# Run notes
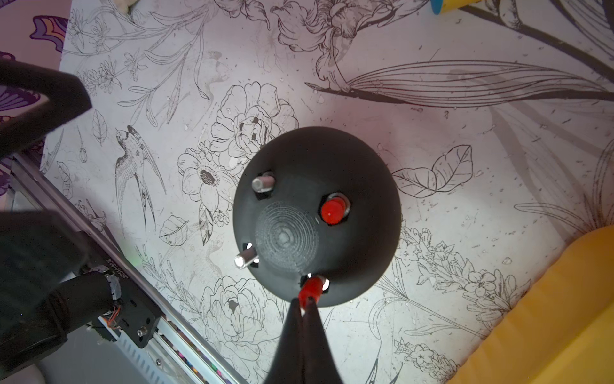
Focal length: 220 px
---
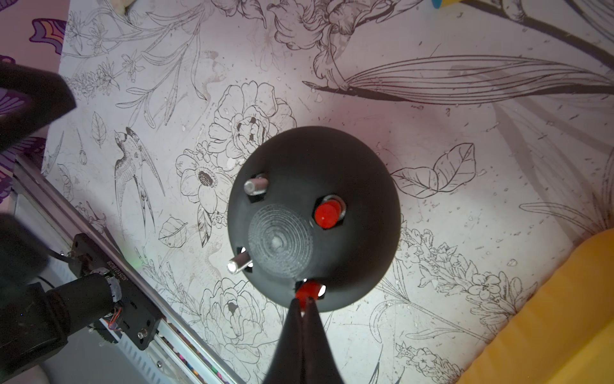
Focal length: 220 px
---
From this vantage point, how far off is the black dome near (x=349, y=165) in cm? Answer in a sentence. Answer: It's 11.2 cm away.
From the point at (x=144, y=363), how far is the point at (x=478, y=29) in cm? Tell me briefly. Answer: Approximately 55.2 cm.
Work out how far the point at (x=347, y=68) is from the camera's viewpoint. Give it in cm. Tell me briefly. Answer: Approximately 19.9 cm.
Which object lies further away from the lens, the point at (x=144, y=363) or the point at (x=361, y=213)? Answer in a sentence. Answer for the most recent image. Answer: The point at (x=144, y=363) is further away.
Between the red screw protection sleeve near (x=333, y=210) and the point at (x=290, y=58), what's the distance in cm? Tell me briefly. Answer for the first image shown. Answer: About 18.4 cm apart.
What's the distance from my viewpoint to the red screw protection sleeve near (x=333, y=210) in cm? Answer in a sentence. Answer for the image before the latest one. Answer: I'd estimate 9.4 cm.
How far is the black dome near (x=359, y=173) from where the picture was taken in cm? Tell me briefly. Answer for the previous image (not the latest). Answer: Estimated at 11.5 cm.
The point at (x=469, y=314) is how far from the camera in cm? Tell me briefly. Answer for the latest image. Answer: Maybe 18.5 cm.
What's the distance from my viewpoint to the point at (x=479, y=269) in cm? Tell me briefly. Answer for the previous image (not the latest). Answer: Approximately 18.4 cm.
